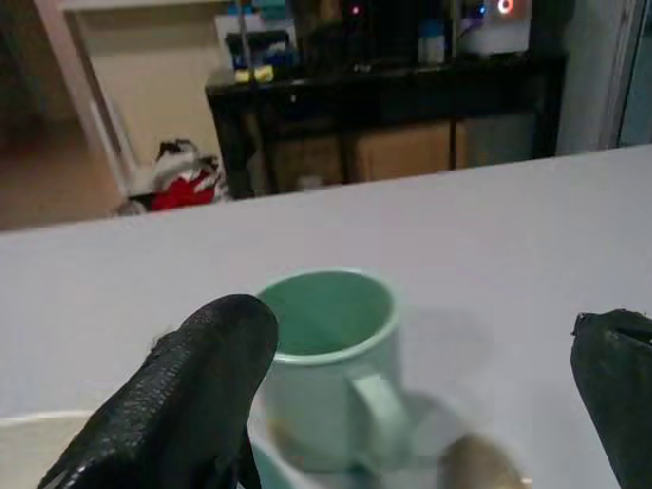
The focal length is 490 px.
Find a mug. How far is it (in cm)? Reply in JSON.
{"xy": [334, 402], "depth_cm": 23.4}
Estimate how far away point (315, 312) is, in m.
0.296
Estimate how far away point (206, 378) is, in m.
0.070
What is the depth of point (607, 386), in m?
0.086
